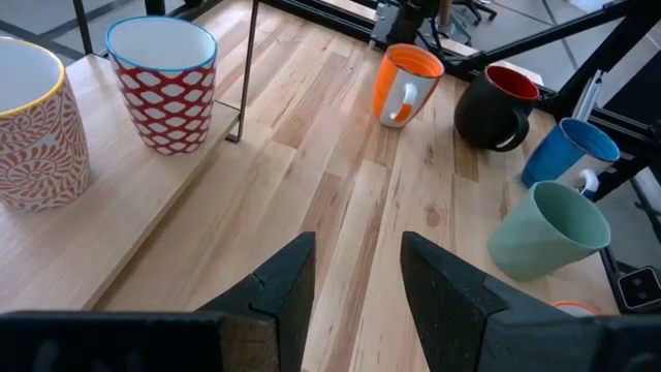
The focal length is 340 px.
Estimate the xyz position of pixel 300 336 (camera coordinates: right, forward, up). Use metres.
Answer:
(-0.008, 0.077, -0.034)

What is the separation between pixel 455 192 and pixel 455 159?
7.4cm

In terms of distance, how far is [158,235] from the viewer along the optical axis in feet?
1.068

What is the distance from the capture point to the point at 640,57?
2.757 meters

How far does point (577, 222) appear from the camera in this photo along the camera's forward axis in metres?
0.383

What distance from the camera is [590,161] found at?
438mm

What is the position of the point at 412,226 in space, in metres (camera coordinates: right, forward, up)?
(0.099, 0.415, -0.047)

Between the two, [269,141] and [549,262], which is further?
[269,141]

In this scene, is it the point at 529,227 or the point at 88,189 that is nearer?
the point at 88,189

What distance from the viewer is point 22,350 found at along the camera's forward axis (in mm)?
35

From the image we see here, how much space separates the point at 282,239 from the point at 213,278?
80 millimetres

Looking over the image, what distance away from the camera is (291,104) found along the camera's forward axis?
0.507 metres

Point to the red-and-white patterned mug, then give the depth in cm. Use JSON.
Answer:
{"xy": [163, 84], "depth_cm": 26.2}

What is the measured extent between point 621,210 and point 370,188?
2386 mm

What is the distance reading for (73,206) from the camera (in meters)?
0.277

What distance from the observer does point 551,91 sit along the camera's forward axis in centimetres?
70.5

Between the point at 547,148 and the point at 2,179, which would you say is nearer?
the point at 2,179

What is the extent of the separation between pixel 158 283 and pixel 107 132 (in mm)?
160
